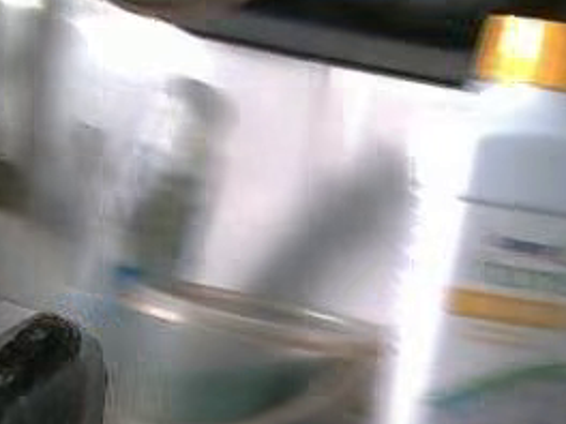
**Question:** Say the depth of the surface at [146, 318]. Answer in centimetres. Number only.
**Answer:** 35.9

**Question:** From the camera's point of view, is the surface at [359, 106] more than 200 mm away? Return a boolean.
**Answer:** True

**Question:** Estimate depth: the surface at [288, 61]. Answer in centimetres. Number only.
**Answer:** 45.2

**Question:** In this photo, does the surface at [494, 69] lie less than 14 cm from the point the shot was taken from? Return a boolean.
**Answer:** False

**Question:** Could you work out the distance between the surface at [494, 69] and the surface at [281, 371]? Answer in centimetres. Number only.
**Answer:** 14.2

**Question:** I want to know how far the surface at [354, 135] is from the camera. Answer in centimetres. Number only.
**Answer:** 43.7

